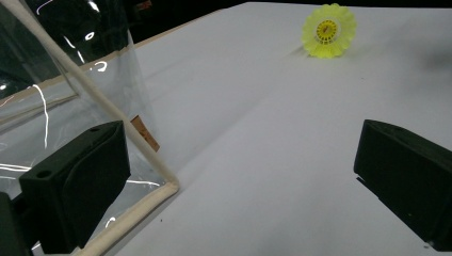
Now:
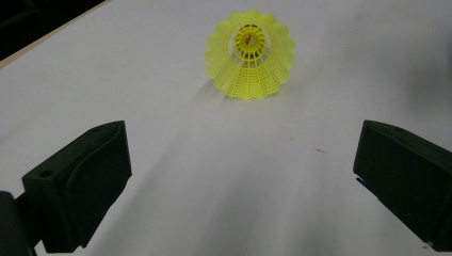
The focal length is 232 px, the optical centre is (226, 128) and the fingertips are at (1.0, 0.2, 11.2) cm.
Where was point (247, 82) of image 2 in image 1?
[322, 50]
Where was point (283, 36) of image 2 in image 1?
[349, 21]
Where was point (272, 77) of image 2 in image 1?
[338, 47]
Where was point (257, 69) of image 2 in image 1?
[329, 45]
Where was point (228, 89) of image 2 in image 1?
[310, 51]
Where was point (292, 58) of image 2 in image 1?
[353, 34]
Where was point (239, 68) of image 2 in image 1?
[317, 44]
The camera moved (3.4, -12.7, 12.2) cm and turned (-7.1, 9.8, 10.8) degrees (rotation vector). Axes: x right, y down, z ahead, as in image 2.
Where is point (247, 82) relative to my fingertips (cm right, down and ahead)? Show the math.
In image 1: (322, 50)
Lens distortion: small
With the camera's turn undone = (322, 50) rotated by (7.1, -9.8, -10.8) degrees = (264, 8)
Shift in y = 8 − 82 = -74 px
Pixels from centre = 8 − 128 = -120 px
Depth = (focal length × move down − pixels from centre × move ahead) / shift = (232 × (-12.7) − (-120) × 12.2) / (-74) = (-2946.4 − (-1464)) / (-74) = -1482.4 / (-74) = 20.0 cm
Right of the camera = (x − centre x) × depth / focal length = (247 − 226) × 20.0 / 232 = 1.8 cm
Down from the camera = (y − centre y) × depth / focal length = (82 − 128) × 20.0 / 232 = -4.0 cm
From the fingertips = (right, down, depth) − fingertips = (1.8, -4.0, 20.0) − (1.0, 0.2, 11.2) = (0.8, -4.2, 8.8) cm
Between the fingers? no
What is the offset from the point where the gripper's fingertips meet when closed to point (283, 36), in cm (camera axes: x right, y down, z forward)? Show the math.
In image 1: (349, 21)
Lens distortion: small
With the camera's turn undone = (349, 21) rotated by (7.1, -9.8, -10.8) degrees = (285, -26)
Shift in y = -26 − 36 = -62 px
Pixels from centre = -26 − 128 = -154 px
Depth = (focal length × move down − pixels from centre × move ahead) / shift = (232 × (-12.7) − (-154) × 12.2) / (-62) = (-2946.4 − (-1878.8)) / (-62) = -1067.6 / (-62) = 17.2 cm
Right of the camera = (x − centre x) × depth / focal length = (283 − 226) × 17.2 / 232 = 4.2 cm
Down from the camera = (y − centre y) × depth / focal length = (36 − 128) × 17.2 / 232 = -6.8 cm
From the fingertips = (right, down, depth) − fingertips = (4.2, -6.8, 17.2) − (1.0, 0.2, 11.2) = (3.2, -7.0, 6.0) cm
Between the fingers? no
